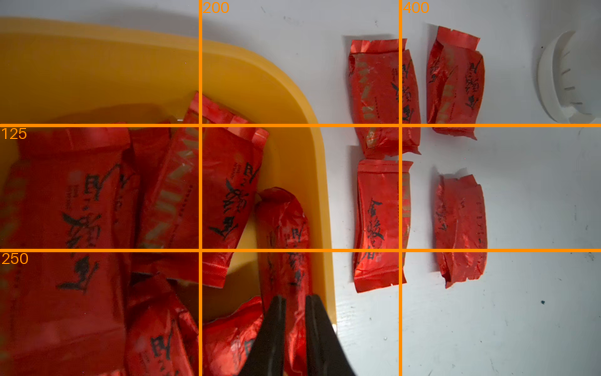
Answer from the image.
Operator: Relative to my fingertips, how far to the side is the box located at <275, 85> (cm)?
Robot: Left 1.1 cm
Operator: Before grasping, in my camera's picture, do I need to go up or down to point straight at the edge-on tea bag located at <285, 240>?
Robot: Up
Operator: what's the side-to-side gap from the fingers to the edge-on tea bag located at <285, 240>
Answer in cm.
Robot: Left 0.6 cm
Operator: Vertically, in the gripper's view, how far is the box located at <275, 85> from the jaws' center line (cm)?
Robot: Up 8.2 cm
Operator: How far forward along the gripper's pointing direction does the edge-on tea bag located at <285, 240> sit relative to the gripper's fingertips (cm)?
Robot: 2.2 cm
